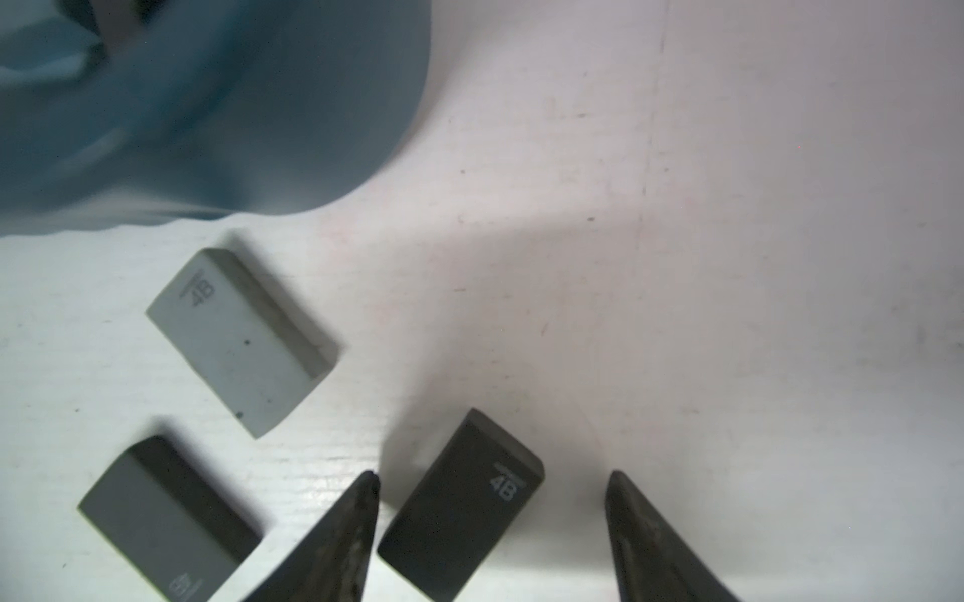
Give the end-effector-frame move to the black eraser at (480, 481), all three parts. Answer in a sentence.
Shift 0.002m to the left, 0.007m up and 0.002m back.
